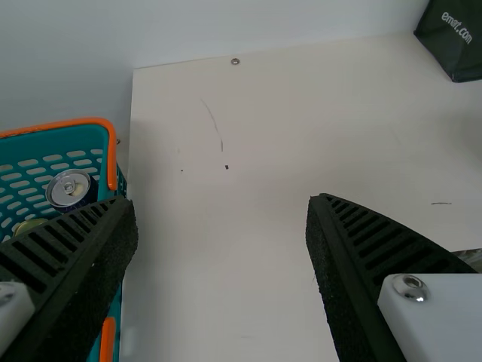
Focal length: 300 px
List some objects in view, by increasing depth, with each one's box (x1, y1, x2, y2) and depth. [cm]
- soda can: [45, 169, 98, 213]; 36.1 cm
- teal plastic basket: [0, 124, 127, 362]; 41.3 cm
- dark green bag: [414, 0, 482, 82]; 43.6 cm

